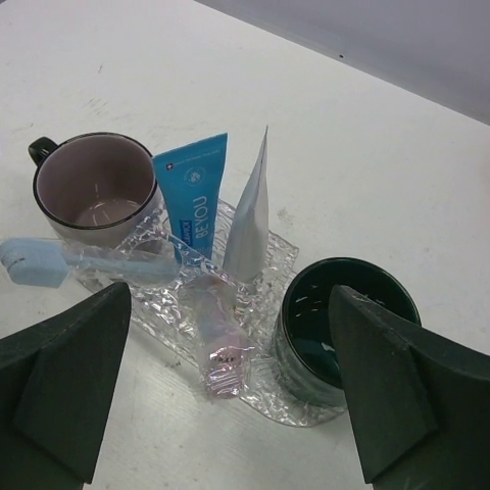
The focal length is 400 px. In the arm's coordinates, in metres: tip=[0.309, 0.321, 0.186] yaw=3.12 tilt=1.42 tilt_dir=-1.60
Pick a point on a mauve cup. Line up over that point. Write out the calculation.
Mauve cup: at (94, 184)
Where the gripper would land: (219, 393)
Error right in the image ≈ -0.114 m
Error up in the image ≈ 0.164 m
Image right, in the arm's axes = (cos(yaw), sin(yaw)) = (cos(3.12), sin(3.12)) = (-1.000, 0.022)
Image up, in the arm's axes = (-sin(yaw), cos(yaw)) = (-0.022, -1.000)
Move = error right × image right + error up × image up = -0.114 × (-1.000, 0.022) + 0.164 × (-0.022, -1.000) = (0.110, -0.167) m
Goal = tip + move = (0.309, 0.321) + (0.110, -0.167) = (0.419, 0.154) m
Length of the move = √(0.110² + (-0.167)²) = 0.200 m
Lined up already (within 0.02 m)? 0.200 ≥ 0.02, so no
